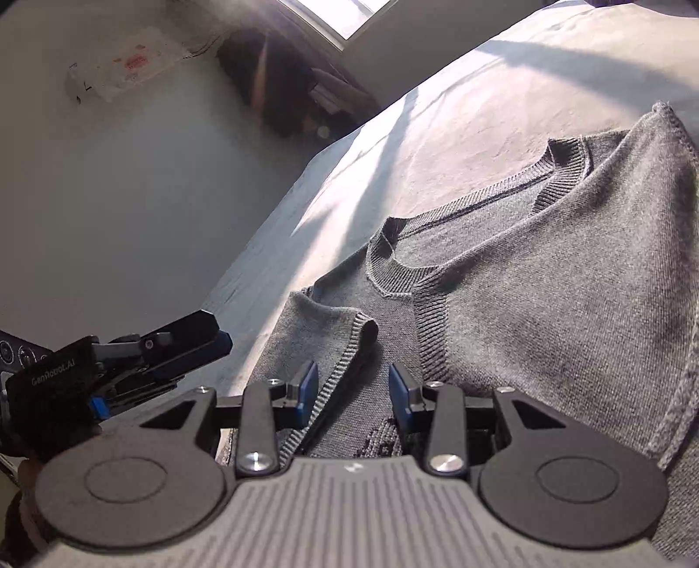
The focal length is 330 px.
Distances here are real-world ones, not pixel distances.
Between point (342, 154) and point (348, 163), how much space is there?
1.019 ft

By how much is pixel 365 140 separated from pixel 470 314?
0.892 meters

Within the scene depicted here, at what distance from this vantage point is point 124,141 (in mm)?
1472

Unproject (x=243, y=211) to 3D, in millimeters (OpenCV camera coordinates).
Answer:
(-699, -504, 1970)

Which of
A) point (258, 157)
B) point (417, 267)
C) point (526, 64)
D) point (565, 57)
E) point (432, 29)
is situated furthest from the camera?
point (258, 157)

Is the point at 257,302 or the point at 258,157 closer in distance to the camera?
the point at 257,302

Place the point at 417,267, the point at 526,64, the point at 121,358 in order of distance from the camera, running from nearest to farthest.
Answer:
the point at 121,358 < the point at 417,267 < the point at 526,64

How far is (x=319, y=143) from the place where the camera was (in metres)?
2.470

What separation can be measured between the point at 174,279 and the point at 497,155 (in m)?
1.746

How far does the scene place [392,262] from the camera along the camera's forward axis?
0.817 feet

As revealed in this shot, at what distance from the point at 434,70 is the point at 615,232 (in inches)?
90.76

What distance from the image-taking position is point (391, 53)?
184.0cm

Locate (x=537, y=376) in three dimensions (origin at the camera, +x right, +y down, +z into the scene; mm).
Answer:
(66, 31, 100)

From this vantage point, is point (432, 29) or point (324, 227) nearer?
point (324, 227)

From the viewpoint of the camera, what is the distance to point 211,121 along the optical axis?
192.4cm

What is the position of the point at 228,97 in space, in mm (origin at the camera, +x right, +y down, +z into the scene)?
(-946, -1471, 2047)

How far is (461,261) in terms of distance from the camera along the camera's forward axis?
176 mm

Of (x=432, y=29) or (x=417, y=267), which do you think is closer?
(x=417, y=267)

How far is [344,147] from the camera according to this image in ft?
3.901

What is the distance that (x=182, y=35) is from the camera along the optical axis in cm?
173.3

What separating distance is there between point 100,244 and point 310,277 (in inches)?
63.95

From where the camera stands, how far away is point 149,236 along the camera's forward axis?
1.546m

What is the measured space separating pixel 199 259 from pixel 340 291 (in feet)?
5.506
